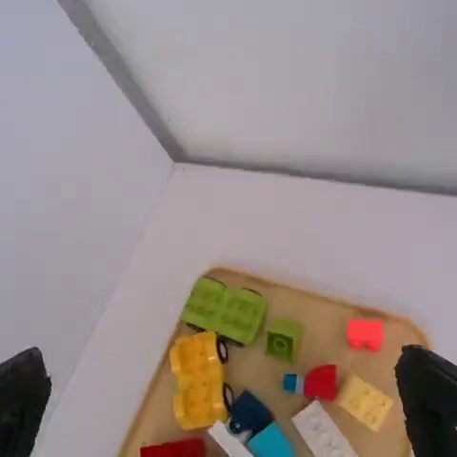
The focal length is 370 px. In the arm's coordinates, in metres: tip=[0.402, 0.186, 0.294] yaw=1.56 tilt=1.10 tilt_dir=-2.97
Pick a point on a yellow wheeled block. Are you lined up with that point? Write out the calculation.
Yellow wheeled block: pixel (199, 382)
Where the gripper would land if lowered straight down: (342, 453)
Error right in the picture: about -0.135 m
Error up in the picture: about 0.069 m
Picture right, in the arm's axes = (cos(yaw), sin(yaw)) = (cos(1.56), sin(1.56)) = (0.011, 1.000)
Picture up, in the arm's axes = (-sin(yaw), cos(yaw)) = (-1.000, 0.011)
Move = error right * picture right + error up * picture up = -0.135 * (0.011, 1.000) + 0.069 * (-1.000, 0.011) = (-0.070, -0.134) m
New position = tip + move = (0.402, 0.186) + (-0.070, -0.134) = (0.332, 0.052) m
Distance to move = sqrt((-0.070)^2 + (-0.134)^2) = 0.151 m
Lined up (within 0.02 m)? 0.151 >= 0.02, so no
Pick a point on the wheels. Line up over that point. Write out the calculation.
Wheels: pixel (223, 349)
Where the gripper would land if lowered straight down: (342, 453)
Error right in the picture: about -0.109 m
Error up in the picture: about 0.103 m
Picture right, in the arm's axes = (cos(yaw), sin(yaw)) = (cos(1.56), sin(1.56)) = (0.011, 1.000)
Picture up, in the arm's axes = (-sin(yaw), cos(yaw)) = (-1.000, 0.011)
Move = error right * picture right + error up * picture up = -0.109 * (0.011, 1.000) + 0.103 * (-1.000, 0.011) = (-0.104, -0.108) m
New position = tip + move = (0.402, 0.186) + (-0.104, -0.108) = (0.298, 0.078) m
Distance to move = sqrt((-0.104)^2 + (-0.108)^2) = 0.150 m
Lined up to begin with (within 0.02 m)? 0.150 >= 0.02, so no
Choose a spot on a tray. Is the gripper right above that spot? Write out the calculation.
Tray: pixel (313, 328)
Where the gripper would land if lowered straight down: (342, 453)
Error right in the picture: about -0.008 m
Error up in the picture: about 0.118 m
Picture right, in the arm's axes = (cos(yaw), sin(yaw)) = (cos(1.56), sin(1.56)) = (0.011, 1.000)
Picture up, in the arm's axes = (-sin(yaw), cos(yaw)) = (-1.000, 0.011)
Move = error right * picture right + error up * picture up = -0.008 * (0.011, 1.000) + 0.118 * (-1.000, 0.011) = (-0.118, -0.007) m
New position = tip + move = (0.402, 0.186) + (-0.118, -0.007) = (0.284, 0.179) m
Distance to move = sqrt((-0.118)^2 + (-0.007)^2) = 0.118 m
Lined up (within 0.02 m)? 0.118 >= 0.02, so no
